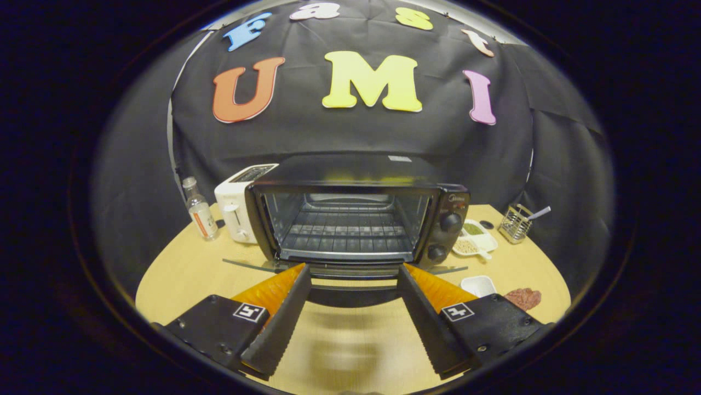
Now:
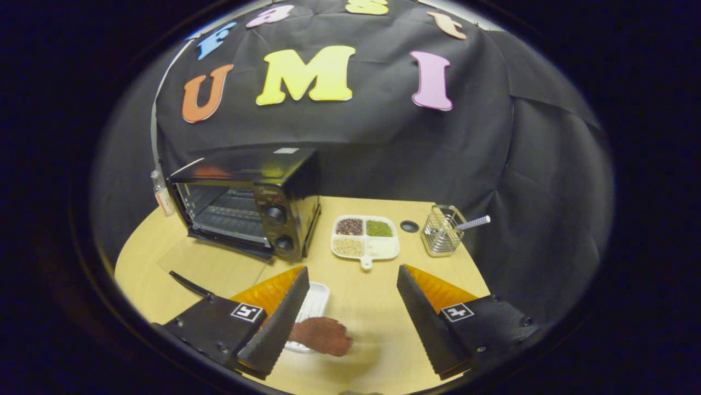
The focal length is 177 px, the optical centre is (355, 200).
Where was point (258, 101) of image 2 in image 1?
[325, 102]
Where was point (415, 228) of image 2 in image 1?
[490, 225]
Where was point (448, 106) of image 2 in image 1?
[493, 121]
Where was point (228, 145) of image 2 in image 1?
[281, 151]
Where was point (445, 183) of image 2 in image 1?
[490, 187]
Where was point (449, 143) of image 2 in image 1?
[493, 153]
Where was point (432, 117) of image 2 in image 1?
[480, 130]
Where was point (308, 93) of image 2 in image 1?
[381, 100]
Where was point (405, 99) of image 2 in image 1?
[464, 115]
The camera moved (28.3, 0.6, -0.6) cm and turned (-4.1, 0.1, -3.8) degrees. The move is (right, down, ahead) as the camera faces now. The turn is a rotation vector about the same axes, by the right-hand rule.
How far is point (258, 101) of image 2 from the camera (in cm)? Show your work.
Match in image 1: (325, 102)
Lens distortion: too large to triangulate
Estimated depth ~ 48.9 cm
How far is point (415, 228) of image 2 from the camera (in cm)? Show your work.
Match in image 1: (490, 225)
Lens distortion: too large to triangulate
Estimated depth ~ 46.3 cm
